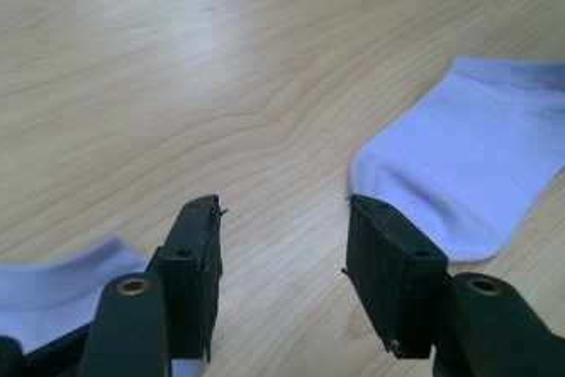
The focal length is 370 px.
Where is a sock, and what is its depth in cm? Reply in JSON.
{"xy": [462, 163], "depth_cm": 19.8}
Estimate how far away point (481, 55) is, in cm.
25.3
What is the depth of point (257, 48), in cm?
24.1
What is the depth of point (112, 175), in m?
0.184
